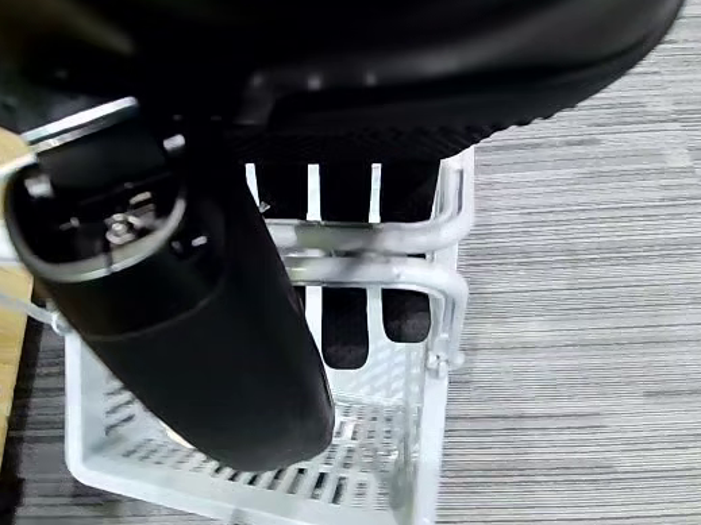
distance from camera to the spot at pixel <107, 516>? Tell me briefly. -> It's 55.1 cm away.
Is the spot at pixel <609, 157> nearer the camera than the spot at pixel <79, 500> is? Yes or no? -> No
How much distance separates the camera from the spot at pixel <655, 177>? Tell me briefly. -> 75.4 cm.
